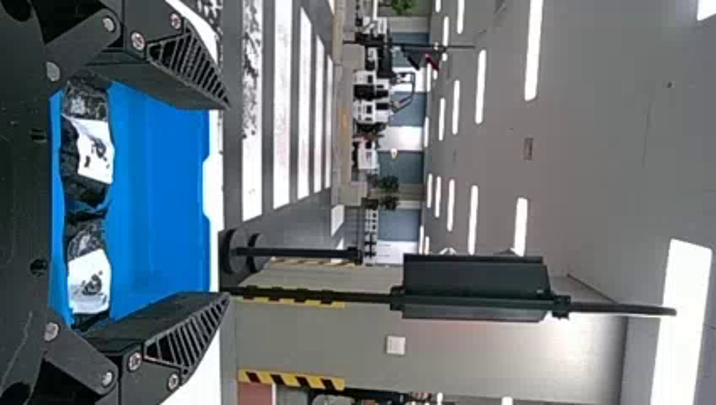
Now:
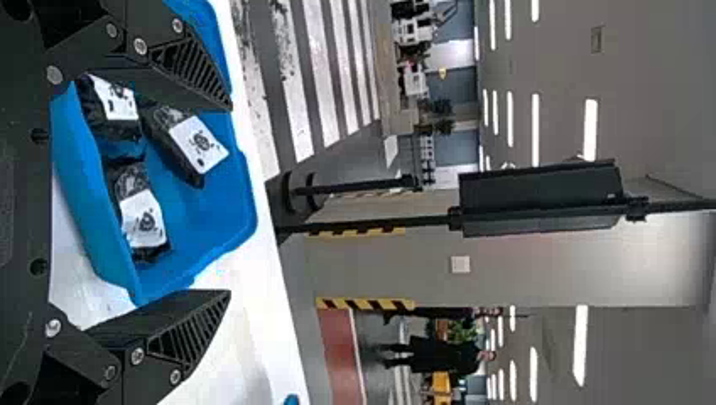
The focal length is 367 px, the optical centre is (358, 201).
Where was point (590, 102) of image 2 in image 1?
[521, 200]
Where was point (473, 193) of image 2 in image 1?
[416, 274]
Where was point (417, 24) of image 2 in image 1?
[376, 106]
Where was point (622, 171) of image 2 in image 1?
[549, 269]
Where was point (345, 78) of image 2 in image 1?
[303, 145]
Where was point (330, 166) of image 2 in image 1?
[275, 228]
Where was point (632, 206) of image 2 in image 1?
[556, 303]
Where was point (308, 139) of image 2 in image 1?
[258, 199]
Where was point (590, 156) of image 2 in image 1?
[520, 249]
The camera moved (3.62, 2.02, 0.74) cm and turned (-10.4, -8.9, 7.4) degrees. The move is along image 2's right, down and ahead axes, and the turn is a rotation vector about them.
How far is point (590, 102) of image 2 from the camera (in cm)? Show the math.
In image 1: (521, 200)
Lens distortion: small
With the camera's turn undone = (521, 200) rotated by (10.4, 8.9, -7.4) degrees = (594, 102)
Shift in x = 594 - 590 = 4 px, too small to triangulate
Estimated depth ~ 394.0 cm
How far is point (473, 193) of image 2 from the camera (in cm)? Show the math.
In image 1: (416, 274)
Lens distortion: small
With the camera's turn undone = (416, 274) rotated by (10.4, 8.9, -7.4) degrees = (480, 196)
Shift in x = 480 - 473 = 7 px, too small to triangulate
Estimated depth ~ 177.5 cm
